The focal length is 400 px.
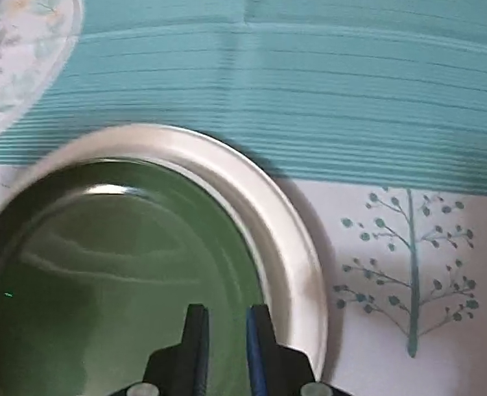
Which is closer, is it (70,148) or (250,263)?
(250,263)

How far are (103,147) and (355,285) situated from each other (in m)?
0.168

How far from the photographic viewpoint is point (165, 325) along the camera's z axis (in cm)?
19.5

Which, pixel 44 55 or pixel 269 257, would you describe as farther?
pixel 44 55

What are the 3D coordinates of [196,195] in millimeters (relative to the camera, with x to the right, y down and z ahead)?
(-23, -1, 195)

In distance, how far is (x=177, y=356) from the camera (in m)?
0.094

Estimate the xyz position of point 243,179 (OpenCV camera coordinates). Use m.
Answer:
(0.000, -0.010, 0.210)

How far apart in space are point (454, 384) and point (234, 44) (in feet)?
0.839

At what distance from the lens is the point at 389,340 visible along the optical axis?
189 mm

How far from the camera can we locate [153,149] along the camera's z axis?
0.742 feet

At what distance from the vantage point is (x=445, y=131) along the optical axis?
0.729 ft

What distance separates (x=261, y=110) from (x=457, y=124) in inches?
4.97

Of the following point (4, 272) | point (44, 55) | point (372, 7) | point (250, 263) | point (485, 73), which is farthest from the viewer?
point (44, 55)

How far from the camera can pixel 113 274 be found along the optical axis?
20.5 cm

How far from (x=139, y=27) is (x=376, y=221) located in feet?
0.743

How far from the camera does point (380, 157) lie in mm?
223

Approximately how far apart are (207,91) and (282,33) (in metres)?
0.069

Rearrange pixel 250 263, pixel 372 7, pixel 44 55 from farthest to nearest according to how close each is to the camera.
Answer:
1. pixel 44 55
2. pixel 372 7
3. pixel 250 263

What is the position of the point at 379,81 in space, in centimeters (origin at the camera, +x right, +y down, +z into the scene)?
(8.8, -7.6, 24.0)

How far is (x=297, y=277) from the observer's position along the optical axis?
0.189 m

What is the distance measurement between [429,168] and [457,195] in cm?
2.3

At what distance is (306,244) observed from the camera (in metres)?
0.195
